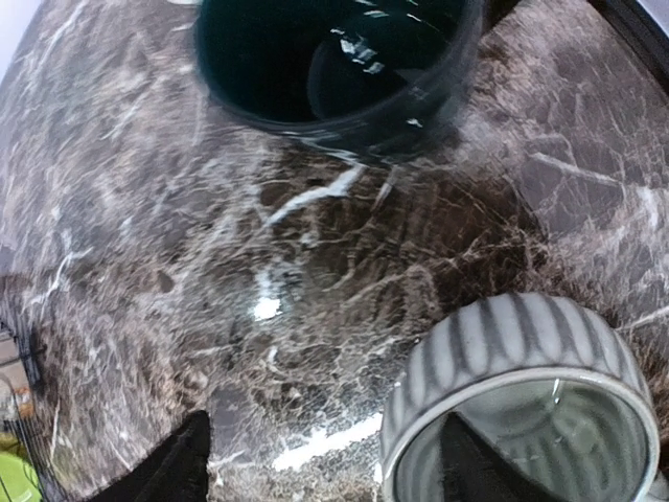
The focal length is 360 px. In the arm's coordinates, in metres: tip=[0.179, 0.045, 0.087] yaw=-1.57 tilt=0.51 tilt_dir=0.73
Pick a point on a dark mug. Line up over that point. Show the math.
Dark mug: pixel (363, 77)
Going straight down, the gripper lands at: (384, 346)
Error right in the picture ~ -0.007 m
Error up in the picture ~ 0.128 m
Picture right, in the arm's axes = (cos(yaw), sin(yaw)) = (cos(-1.57), sin(-1.57)) = (0.001, -1.000)
Picture up, in the arm's axes = (-sin(yaw), cos(yaw)) = (1.000, 0.001)
Move = error right * picture right + error up * picture up = -0.007 * (0.001, -1.000) + 0.128 * (1.000, 0.001) = (0.128, 0.007) m
Goal = tip + move = (0.179, 0.045) + (0.128, 0.007) = (0.307, 0.052) m
Distance to move = sqrt(0.128**2 + 0.007**2) = 0.128 m
Lined up already (within 0.02 m)? 0.128 >= 0.02, so no
